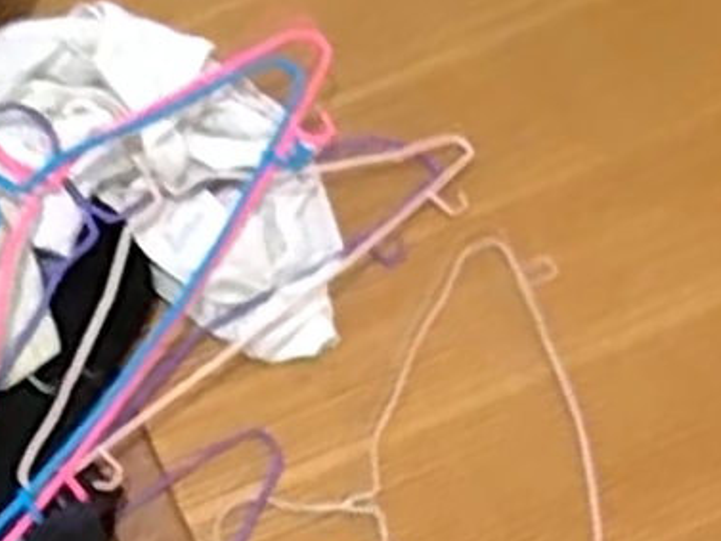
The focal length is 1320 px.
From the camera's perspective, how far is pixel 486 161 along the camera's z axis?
1.035m

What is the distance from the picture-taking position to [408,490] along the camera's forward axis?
91.9 cm

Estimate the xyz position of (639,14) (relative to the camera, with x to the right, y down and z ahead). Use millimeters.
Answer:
(207, -198, 1096)

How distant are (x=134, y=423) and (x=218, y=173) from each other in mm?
195

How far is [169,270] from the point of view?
3.090 ft

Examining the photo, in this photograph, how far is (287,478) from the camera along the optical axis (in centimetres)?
91.7

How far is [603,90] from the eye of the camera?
1063 mm

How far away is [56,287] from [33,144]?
0.342 feet

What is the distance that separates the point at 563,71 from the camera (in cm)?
106.7

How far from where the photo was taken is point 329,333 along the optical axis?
952 millimetres

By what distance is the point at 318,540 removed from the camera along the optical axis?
2.954 ft

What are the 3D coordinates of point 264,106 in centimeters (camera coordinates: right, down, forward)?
(-7.3, -12.3, 100.1)

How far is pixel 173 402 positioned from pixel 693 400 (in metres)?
0.349

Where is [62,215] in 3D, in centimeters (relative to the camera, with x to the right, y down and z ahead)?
(-20.8, -3.9, 90.9)

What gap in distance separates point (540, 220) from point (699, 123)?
0.142 metres

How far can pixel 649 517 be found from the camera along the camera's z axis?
92.5cm
